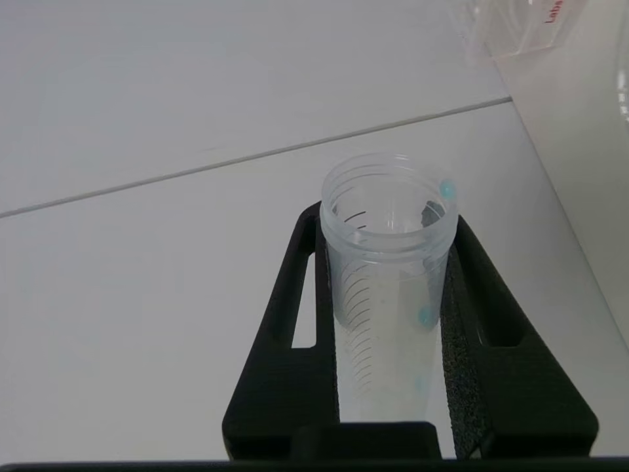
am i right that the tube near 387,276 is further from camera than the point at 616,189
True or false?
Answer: False
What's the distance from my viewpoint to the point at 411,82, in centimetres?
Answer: ~40.9 centimetres
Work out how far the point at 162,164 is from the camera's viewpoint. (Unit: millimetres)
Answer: ~411 millimetres
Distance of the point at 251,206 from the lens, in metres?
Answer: ~0.387 metres
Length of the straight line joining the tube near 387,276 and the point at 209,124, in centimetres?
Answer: ~36.0 centimetres
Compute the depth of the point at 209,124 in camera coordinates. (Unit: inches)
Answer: ~16.5 inches
